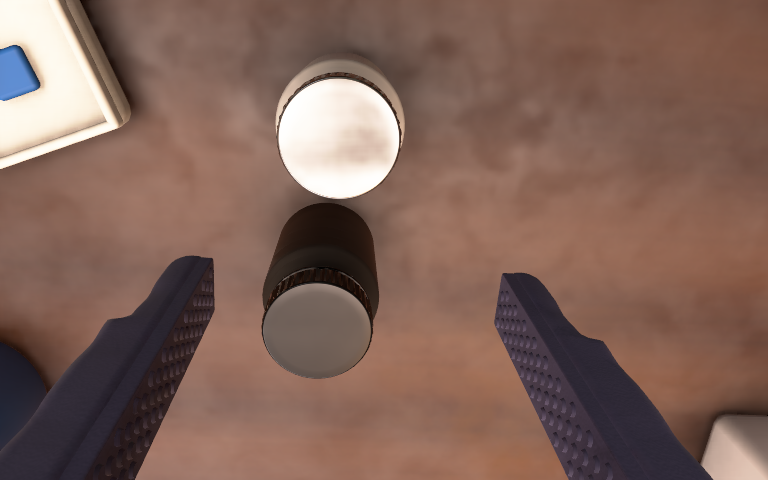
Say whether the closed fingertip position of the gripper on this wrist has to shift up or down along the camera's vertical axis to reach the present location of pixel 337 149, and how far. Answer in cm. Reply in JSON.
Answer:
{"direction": "up", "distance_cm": 4.9}

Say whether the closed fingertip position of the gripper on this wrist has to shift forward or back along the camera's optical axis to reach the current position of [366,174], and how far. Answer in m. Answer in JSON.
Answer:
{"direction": "forward", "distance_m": 0.059}

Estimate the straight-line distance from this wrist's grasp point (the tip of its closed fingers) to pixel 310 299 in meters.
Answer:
0.08

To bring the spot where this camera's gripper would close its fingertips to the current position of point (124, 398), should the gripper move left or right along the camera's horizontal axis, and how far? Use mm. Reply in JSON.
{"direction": "left", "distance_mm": 37}

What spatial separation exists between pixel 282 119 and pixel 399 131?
0.04m

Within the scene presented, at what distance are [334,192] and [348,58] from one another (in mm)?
64

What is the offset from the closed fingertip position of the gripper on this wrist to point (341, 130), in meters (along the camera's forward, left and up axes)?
(0.053, 0.009, 0.056)

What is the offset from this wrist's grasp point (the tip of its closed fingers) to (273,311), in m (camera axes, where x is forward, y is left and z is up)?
(0.077, 0.039, -0.015)

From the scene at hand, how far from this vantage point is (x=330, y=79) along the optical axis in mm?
213

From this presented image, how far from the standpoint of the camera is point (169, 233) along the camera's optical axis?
0.34 m

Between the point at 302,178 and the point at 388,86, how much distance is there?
5.6 cm

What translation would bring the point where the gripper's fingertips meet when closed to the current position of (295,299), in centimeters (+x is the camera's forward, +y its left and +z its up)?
(7.6, 3.0, -1.0)

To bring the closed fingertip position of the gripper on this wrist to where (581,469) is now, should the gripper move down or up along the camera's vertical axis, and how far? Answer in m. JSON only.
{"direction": "down", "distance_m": 0.028}

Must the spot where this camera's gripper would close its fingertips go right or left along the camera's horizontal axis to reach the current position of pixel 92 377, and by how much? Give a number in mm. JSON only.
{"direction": "left", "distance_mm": 45}

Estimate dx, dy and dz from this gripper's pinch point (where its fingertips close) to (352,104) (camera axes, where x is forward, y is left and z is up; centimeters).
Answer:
(5.0, 0.4, 6.5)

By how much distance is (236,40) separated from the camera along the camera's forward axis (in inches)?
12.02

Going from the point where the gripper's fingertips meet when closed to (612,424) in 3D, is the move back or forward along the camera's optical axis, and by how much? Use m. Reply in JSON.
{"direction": "back", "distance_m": 0.063}

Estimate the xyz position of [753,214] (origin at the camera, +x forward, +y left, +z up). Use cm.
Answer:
(35.5, -22.6, 1.6)

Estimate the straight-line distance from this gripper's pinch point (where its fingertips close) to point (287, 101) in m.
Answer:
0.10

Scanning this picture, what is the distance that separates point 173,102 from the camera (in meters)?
0.31
